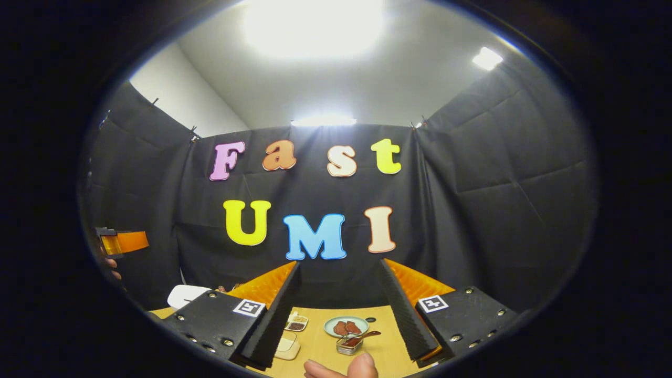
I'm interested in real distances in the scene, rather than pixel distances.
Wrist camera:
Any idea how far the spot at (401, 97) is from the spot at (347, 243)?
Measured point to point, the spot at (401, 97) and the spot at (347, 243) are 104.3 in apart.
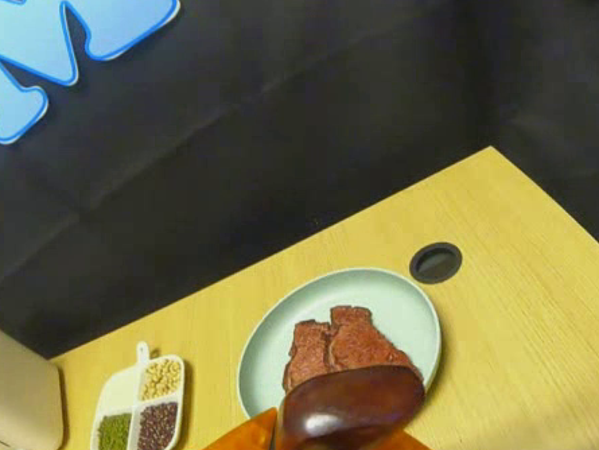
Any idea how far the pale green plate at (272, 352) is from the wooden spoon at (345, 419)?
Measured point to point, the pale green plate at (272, 352) and the wooden spoon at (345, 419) are 14.5 in apart.
